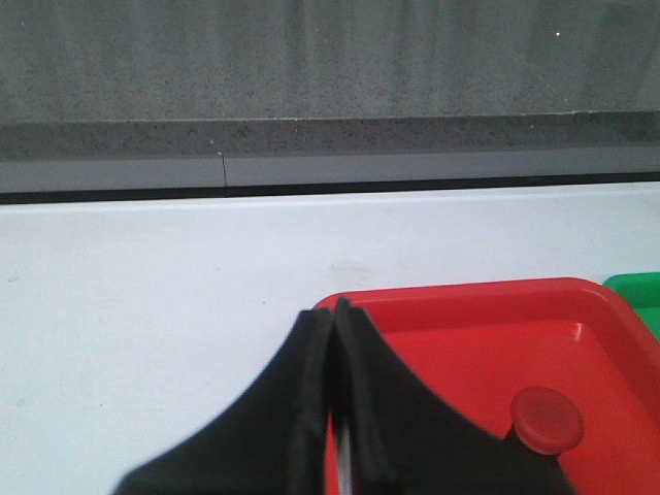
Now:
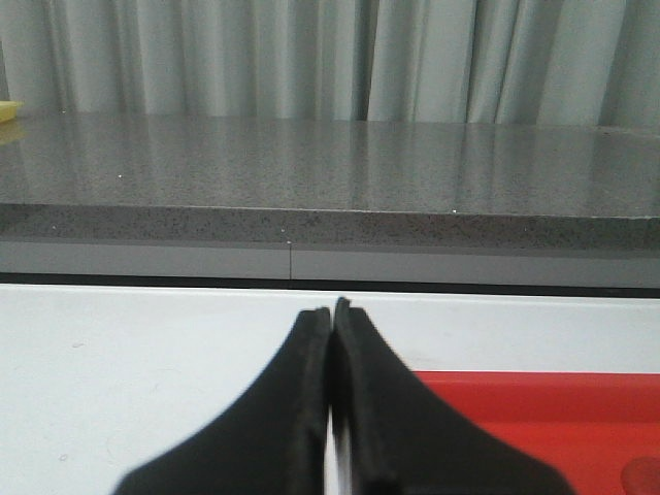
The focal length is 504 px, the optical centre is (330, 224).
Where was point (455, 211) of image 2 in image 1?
[388, 115]
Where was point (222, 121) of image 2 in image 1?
out of view
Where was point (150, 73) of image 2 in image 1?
out of view
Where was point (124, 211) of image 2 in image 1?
[33, 130]
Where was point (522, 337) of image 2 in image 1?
[447, 238]
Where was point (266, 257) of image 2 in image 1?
[198, 167]
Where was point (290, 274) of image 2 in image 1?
[225, 182]
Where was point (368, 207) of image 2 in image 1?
[300, 113]
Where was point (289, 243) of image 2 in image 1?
[220, 154]
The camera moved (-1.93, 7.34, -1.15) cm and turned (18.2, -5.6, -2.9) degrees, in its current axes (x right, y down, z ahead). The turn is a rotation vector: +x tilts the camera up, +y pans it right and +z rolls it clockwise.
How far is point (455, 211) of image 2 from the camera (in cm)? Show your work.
Match in image 1: (388, 115)
Lens distortion: small
Without the rotation = (388, 115) rotated by (-18.2, 5.6, 2.9) degrees = (439, 281)
Parallax in y = 281 - 211 = 70 px
Pixels from centre = 281 - 224 = 57 px
Depth = (focal length * move down - pixels from centre * move ahead) / parallax = (504 * 7.34 - 57 * (-1.15)) / 70 = (3699.36 - (-65.55)) / 70 = 3764.91 / 70 = 53.8 cm
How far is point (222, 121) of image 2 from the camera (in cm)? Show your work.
Match in image 1: out of view, so can't triangulate
Depth by eye: about 109.6 cm
